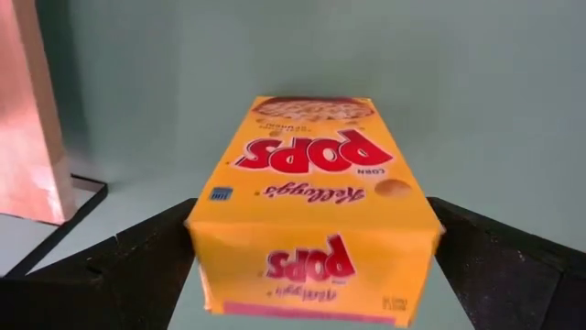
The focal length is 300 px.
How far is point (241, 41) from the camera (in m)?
0.175
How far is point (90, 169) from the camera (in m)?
0.230
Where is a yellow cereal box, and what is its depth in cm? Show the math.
Pixel: (316, 230)
Edges: (198, 199), (434, 215)
Apparent size = √((434 - 198)² + (215 - 199)²) = 237 px
Real size ≈ 7.1 cm
Depth = focal length · real size / apparent size = 300 · 7.1 / 237 = 9.0 cm
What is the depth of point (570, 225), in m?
0.224
